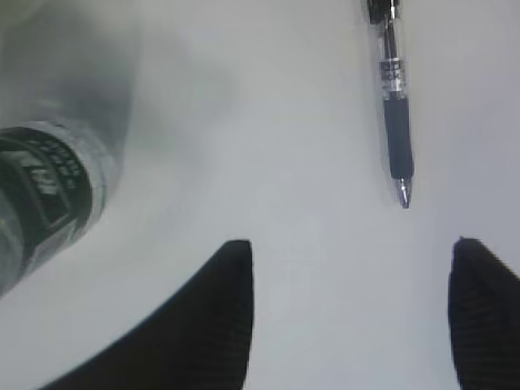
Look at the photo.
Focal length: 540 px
Is the bottle at (40, 199) leftward or rightward of the gripper?
[A] right
[B] left

B

Compute the distance along the gripper's forward axis from the finger tips to the bottle at (40, 199).
[A] 13.7 cm
[B] 7.8 cm

B

